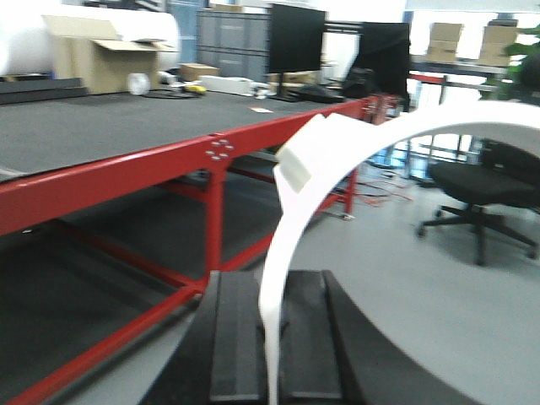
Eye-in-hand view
measured depth of the surface at (159, 76) (centimetres): 228
the surface at (200, 193) distance from lens (centimetres): 152
foreground pick, the surface at (184, 229) vs the surface at (40, 354): surface at (40, 354)
the surface at (285, 99) distance to camera (centimetres): 216
depth order the surface at (51, 159) vs the surface at (106, 73) - farther: surface at (106, 73)
